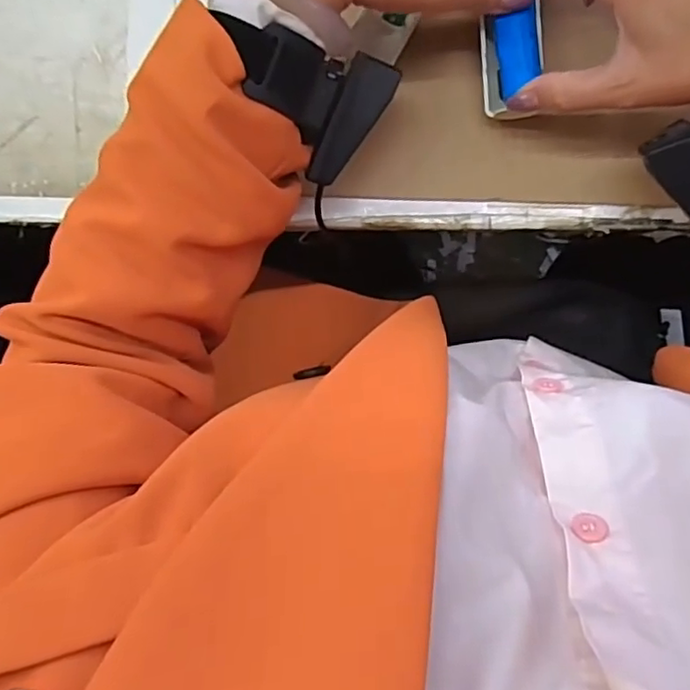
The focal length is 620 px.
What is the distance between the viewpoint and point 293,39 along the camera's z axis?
0.872 ft

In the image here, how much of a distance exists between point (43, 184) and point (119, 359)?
0.604 ft

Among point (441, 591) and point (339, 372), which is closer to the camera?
point (441, 591)

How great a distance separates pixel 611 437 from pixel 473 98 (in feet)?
0.70

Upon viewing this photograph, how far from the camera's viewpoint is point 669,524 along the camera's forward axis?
0.20m

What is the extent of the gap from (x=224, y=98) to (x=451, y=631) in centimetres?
21.5

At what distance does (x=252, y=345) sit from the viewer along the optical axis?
0.54 m

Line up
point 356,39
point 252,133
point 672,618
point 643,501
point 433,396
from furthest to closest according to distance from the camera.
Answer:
point 356,39, point 252,133, point 433,396, point 643,501, point 672,618

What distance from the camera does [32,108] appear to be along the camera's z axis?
15.22 inches

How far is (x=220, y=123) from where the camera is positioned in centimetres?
25.8

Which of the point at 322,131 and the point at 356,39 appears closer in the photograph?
the point at 322,131

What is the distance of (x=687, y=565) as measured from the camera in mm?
191

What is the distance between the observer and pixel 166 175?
0.26 m

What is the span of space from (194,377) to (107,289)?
0.06 m

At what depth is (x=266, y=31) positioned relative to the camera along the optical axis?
0.26m

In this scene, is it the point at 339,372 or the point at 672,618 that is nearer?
the point at 672,618

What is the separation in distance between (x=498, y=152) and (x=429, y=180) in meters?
0.04

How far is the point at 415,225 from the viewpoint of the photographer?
0.36 meters

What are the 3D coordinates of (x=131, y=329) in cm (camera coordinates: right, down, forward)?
(-9.3, -0.9, 27.6)

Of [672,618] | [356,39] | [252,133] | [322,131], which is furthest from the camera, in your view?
[356,39]

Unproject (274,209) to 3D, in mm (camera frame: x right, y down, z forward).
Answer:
(-34, -67, 296)

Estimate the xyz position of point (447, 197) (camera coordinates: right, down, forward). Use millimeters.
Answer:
(61, -88, 355)

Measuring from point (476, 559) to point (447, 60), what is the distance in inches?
10.91
